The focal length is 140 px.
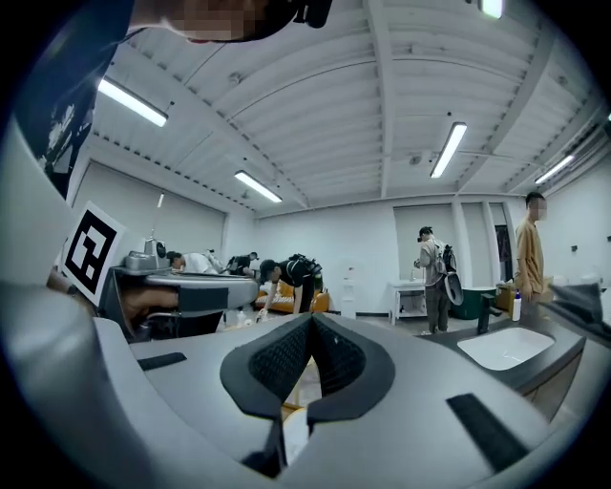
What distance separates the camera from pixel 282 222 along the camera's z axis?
415.4cm

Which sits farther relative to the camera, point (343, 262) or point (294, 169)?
point (343, 262)

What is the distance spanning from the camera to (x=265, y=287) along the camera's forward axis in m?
3.563

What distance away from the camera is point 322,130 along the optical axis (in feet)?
5.335

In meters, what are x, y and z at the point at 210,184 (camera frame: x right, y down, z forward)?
(-2.328, -1.373, 2.774)

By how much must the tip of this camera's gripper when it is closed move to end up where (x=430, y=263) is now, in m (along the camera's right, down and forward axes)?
(1.617, 0.200, 1.533)

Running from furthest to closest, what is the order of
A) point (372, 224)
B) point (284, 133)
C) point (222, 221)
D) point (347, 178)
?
1. point (222, 221)
2. point (372, 224)
3. point (347, 178)
4. point (284, 133)

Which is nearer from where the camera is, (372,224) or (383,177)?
(383,177)

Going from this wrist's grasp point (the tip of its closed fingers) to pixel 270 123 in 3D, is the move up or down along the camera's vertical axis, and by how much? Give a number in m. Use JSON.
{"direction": "up", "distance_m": 1.603}

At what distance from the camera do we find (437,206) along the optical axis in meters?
2.752

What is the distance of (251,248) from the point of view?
4.327 metres

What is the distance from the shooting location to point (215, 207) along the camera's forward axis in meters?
3.261

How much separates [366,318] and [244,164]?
3.845 m

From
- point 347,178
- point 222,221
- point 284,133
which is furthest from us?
point 222,221

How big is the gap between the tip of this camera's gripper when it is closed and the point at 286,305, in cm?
320.2

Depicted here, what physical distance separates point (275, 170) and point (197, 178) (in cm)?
179.8

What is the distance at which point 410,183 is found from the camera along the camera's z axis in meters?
2.664

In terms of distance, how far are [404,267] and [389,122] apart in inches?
108.07

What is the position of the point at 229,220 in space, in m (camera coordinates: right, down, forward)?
(-2.269, -0.674, 3.632)

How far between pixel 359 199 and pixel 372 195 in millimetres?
324

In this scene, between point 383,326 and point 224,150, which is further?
point 383,326

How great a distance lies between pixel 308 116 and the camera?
4.606ft

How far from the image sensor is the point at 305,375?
1.145 metres

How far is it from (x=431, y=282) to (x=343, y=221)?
235.0cm

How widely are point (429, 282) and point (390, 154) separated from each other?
1868 mm

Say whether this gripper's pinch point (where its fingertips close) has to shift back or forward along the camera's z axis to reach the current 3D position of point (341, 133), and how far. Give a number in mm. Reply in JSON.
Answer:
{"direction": "forward", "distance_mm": 1550}

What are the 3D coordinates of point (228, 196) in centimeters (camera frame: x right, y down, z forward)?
(-220.2, -127.9, 340.2)
